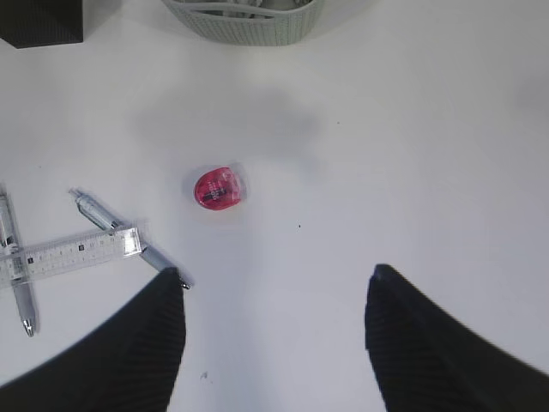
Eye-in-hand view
viewer distance to the spot at pixel column 479, row 112 (mm) = 402
the spot at pixel column 342, row 314 range from camera (mm) = 391
depth to the spot at pixel column 121, row 343 (mm) = 80
